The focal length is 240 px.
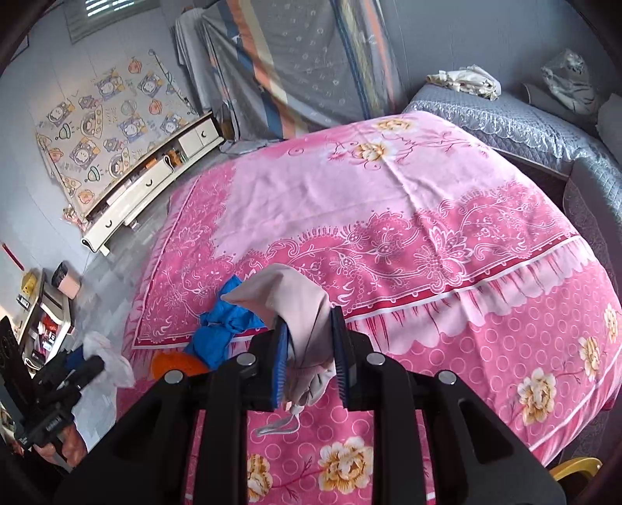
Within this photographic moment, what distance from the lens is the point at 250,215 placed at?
370 millimetres

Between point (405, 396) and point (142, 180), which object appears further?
point (142, 180)

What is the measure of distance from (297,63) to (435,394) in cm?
201.1

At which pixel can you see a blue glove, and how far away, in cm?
(222, 330), 22.2 cm

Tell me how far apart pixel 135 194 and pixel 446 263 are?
2.492 meters

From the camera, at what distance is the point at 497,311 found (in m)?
0.172

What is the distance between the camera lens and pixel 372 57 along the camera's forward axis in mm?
1140

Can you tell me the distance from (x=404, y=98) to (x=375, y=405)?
1886 mm

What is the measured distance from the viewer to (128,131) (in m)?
1.606

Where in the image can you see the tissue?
[109, 357]

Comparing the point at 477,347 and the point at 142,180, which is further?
the point at 142,180

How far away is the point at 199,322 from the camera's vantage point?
0.849 ft

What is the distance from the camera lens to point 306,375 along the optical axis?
10.8 cm

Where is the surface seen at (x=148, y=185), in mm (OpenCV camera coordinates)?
(-1608, -665, 1893)

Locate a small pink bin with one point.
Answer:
[68,282]

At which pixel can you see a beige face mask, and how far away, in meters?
[296, 303], 0.117 meters

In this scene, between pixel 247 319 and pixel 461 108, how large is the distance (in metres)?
1.232

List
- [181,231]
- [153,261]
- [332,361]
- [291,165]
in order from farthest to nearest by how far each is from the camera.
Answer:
[291,165] > [181,231] > [153,261] > [332,361]

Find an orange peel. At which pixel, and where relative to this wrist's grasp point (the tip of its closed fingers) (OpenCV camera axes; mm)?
(171,363), offset (-132, 68, 48)

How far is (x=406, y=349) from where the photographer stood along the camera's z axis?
182mm

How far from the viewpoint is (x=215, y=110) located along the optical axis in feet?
7.169

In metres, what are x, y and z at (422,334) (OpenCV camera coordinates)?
(0.098, 0.073, 0.186)
